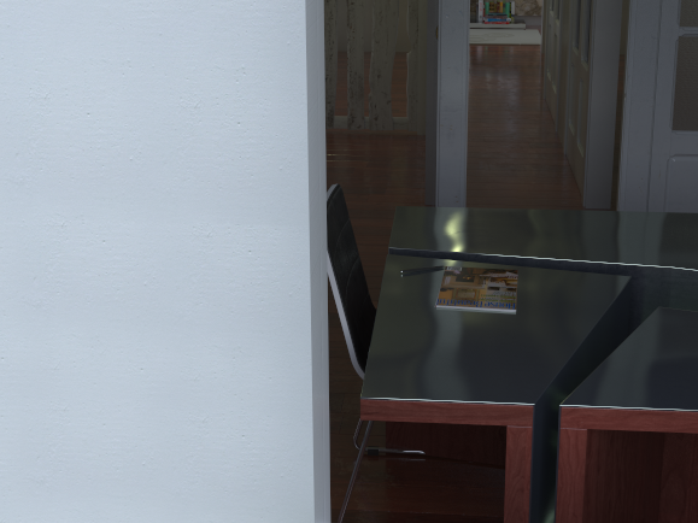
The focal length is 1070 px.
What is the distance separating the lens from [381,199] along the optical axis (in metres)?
6.12

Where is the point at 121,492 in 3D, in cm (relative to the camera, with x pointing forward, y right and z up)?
(202, -42, -42)

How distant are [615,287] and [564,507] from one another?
0.79m

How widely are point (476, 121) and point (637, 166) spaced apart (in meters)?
3.40

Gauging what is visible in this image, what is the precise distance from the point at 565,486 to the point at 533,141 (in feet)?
16.6

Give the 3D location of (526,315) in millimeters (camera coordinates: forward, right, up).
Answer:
(2924, 482, -144)

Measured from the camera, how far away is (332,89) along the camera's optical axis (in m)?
7.53

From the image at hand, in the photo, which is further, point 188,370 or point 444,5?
point 444,5

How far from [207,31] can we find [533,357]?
1.34 meters

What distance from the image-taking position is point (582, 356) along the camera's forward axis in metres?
2.78

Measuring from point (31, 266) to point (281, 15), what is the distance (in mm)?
630

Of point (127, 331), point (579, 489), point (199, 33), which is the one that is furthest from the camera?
point (579, 489)

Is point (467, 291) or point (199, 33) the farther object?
point (467, 291)

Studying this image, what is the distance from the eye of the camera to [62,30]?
172cm

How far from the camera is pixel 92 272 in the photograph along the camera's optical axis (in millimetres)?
1871

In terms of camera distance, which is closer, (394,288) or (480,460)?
(394,288)

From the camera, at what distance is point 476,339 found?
2783 millimetres

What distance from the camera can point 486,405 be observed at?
2.47m

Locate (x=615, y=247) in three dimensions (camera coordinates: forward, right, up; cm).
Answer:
(341, 85, 5)

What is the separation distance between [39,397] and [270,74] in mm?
739

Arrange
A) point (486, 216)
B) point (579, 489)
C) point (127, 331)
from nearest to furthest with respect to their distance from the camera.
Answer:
point (127, 331)
point (579, 489)
point (486, 216)

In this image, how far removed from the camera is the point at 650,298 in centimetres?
330

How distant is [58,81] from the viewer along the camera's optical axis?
1755mm
